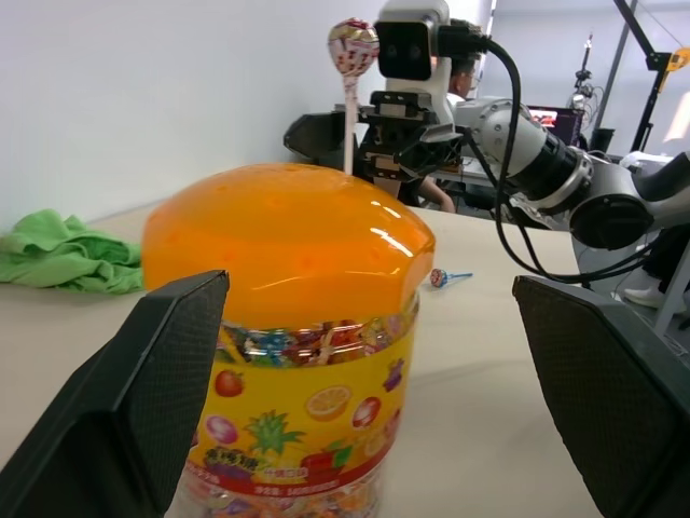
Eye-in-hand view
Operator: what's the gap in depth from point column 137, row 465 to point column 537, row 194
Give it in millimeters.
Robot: 314 millimeters.
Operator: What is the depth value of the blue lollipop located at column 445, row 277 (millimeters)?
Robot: 616 millimeters.
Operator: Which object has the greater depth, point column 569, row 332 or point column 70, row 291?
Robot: Point column 70, row 291.
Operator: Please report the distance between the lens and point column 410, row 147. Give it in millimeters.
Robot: 277 millimeters.
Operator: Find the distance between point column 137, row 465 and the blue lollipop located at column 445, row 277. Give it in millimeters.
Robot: 582 millimeters.
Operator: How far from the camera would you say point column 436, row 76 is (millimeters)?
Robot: 287 millimeters.
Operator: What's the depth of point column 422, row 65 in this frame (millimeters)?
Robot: 281 millimeters.
